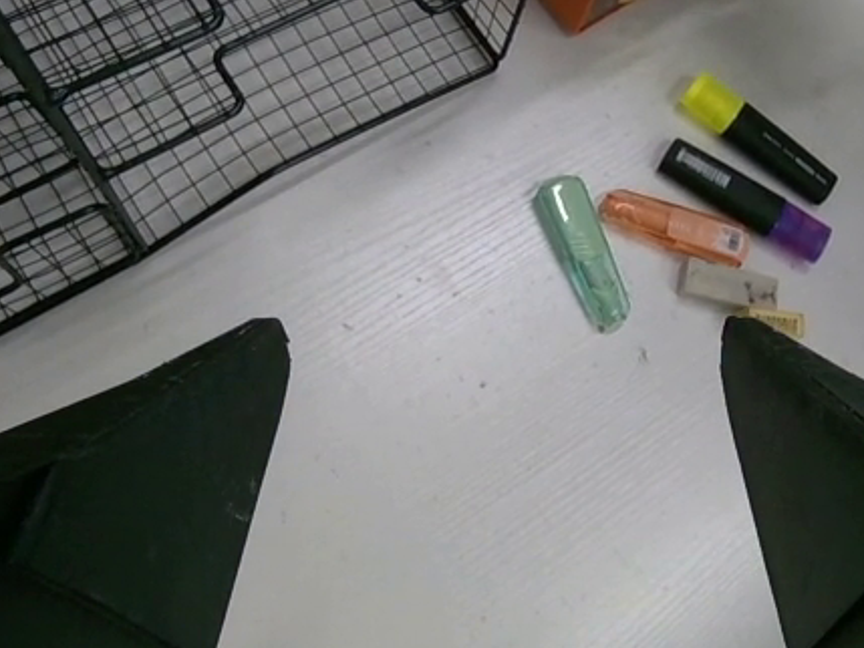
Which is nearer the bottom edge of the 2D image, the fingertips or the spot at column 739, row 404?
The spot at column 739, row 404 is nearer the bottom of the 2D image than the fingertips.
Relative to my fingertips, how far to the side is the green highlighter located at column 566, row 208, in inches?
Looks like 1.1 inches right.
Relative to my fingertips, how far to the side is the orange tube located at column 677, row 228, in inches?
Looks like 3.5 inches right.
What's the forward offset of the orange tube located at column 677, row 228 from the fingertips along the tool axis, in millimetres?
Still 200 millimetres.
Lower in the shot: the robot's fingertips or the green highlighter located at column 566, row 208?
In the shot, the robot's fingertips appear lower than the green highlighter located at column 566, row 208.
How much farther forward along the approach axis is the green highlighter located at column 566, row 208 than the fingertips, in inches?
7.9 inches in the pointing direction.
